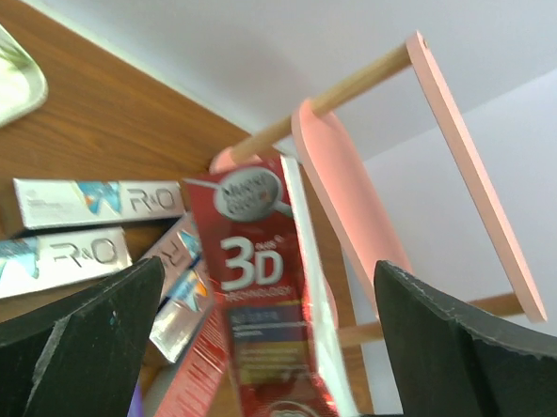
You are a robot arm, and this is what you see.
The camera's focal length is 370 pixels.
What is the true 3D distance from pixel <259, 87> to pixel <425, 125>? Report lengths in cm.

43.2 centimeters.

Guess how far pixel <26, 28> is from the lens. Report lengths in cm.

44.0 centimeters.

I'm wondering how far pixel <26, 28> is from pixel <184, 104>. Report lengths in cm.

23.3 centimeters.

